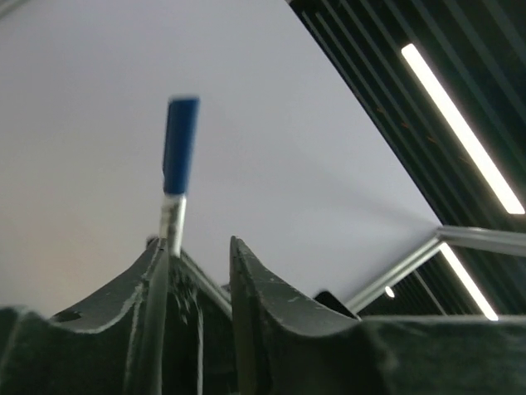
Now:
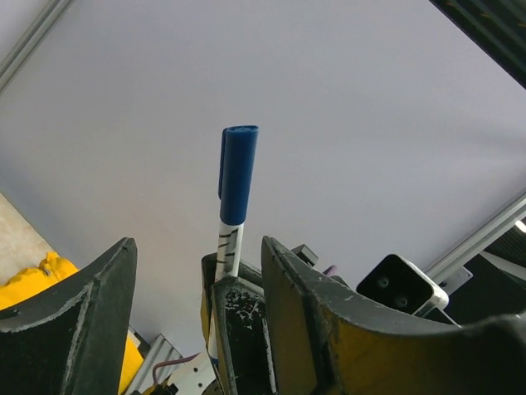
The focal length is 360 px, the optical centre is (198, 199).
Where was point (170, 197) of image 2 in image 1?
[94, 217]
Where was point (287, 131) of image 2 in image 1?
[219, 173]
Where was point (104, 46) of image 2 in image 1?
[52, 53]
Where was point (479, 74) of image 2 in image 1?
[378, 155]
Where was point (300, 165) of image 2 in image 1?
[226, 206]
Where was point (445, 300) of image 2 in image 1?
hidden
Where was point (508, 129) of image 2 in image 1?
[394, 204]
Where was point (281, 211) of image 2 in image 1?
[202, 247]
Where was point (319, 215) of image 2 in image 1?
hidden
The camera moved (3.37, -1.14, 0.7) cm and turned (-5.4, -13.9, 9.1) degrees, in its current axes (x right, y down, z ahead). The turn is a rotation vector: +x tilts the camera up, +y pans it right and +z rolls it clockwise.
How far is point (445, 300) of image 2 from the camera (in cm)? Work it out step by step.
Match in image 1: hidden, so can't triangulate
Estimated depth ~ 22.2 cm
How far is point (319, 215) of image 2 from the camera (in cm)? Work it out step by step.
Match in image 1: hidden, so can't triangulate
Estimated depth ~ 79.1 cm
